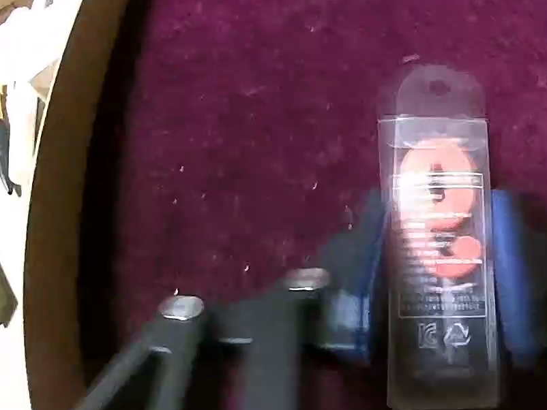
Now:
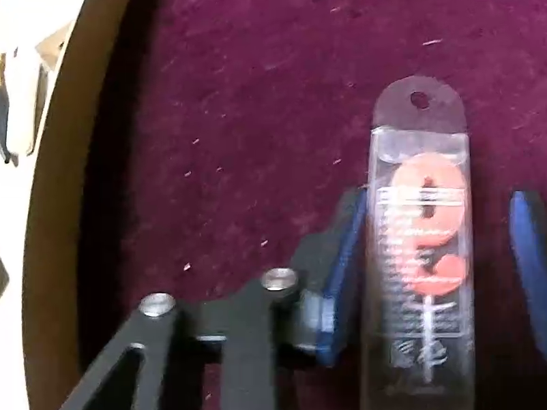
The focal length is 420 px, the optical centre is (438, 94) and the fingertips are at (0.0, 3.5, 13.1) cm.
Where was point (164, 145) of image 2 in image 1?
[152, 172]
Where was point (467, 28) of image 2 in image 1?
[447, 40]
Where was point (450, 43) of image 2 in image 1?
[429, 57]
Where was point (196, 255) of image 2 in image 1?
[182, 280]
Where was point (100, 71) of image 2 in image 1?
[91, 100]
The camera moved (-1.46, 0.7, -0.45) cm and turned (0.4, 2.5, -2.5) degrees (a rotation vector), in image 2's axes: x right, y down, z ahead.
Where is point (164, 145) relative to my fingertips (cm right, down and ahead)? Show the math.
In image 1: (152, 172)
Lens distortion: too large to triangulate
Estimated depth ~ 13.0 cm
Right of the camera ~ -10.1 cm
Down from the camera ~ 1.9 cm
Offset = (right, down, depth) - fingertips = (-10.1, 1.9, 13.0) - (0.0, 3.5, 13.1) = (-10.1, -1.6, -0.1) cm
If I closed now, would that point be between the fingertips? no
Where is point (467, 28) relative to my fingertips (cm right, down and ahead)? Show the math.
In image 1: (447, 40)
Lens distortion: small
Corrected for the turn = (447, 40) rotated by (-0.4, -2.5, 2.5) degrees = (431, 43)
Disparity in x = 431 - 467 = -36 px
Pixels from centre = 431 - 438 = -7 px
Depth = (focal length * move right - pixels from centre * move ahead) / disparity = (420 * (-1.46) - (-7) * (-0.45)) / (-36) = (-613.2 - 3.15) / (-36) = -616.35 / (-36) = 17.1 cm
Right of the camera = (x - centre x) * depth / focal length = (467 - 438) * 17.1 / 420 = 1.2 cm
Down from the camera = (y - centre y) * depth / focal length = (28 - 94) * 17.1 / 420 = -2.7 cm
Offset = (right, down, depth) - fingertips = (1.2, -2.7, 17.1) - (0.0, 3.5, 13.1) = (1.2, -6.2, 4.0) cm
If I closed now, would that point be between the fingertips? no
